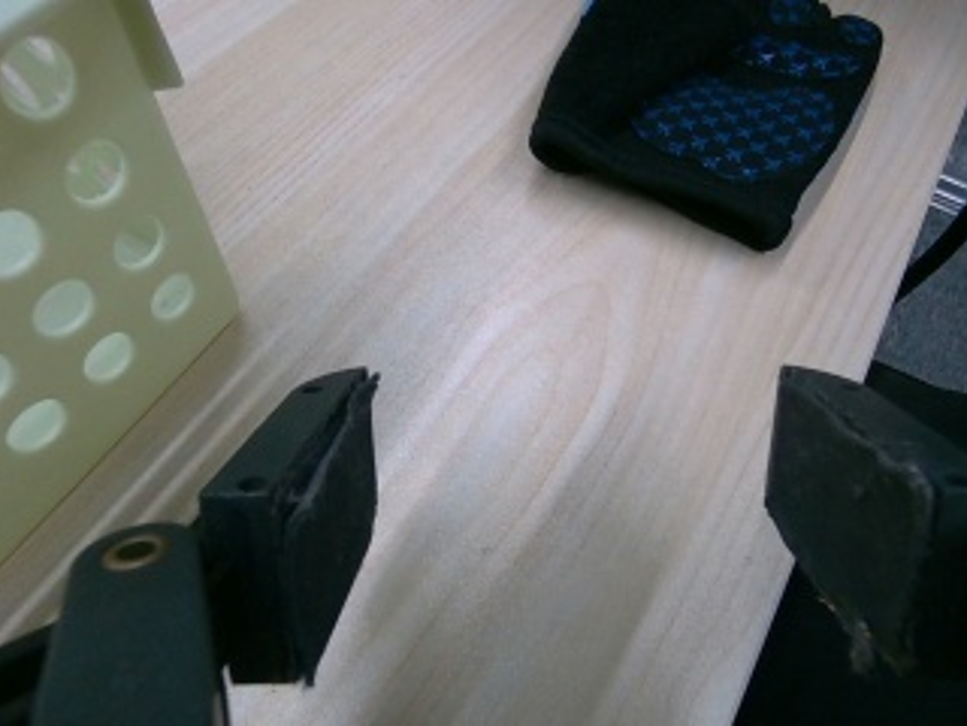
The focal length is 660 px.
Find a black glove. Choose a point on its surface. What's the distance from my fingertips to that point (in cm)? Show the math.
Where the fingertips would meet: pixel (578, 406), depth ≈ 11.4 cm
Black glove: pixel (708, 89), depth ≈ 18.0 cm
Forward = object depth - fingertip depth = 18.0 - 11.4 = 6.6 cm
Right of the fingertips ≈ 4.2 cm
Down from the fingertips ≈ -8.3 cm
Straight-line distance = √(forward² + right² + down²) = √(6.6² + 4.2² + (-8.3)²) = 11.4 cm
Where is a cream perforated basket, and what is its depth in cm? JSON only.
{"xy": [58, 288], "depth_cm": 9.5}
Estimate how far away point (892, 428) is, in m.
0.076
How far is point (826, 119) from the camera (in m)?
0.174
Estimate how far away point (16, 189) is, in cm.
8.1
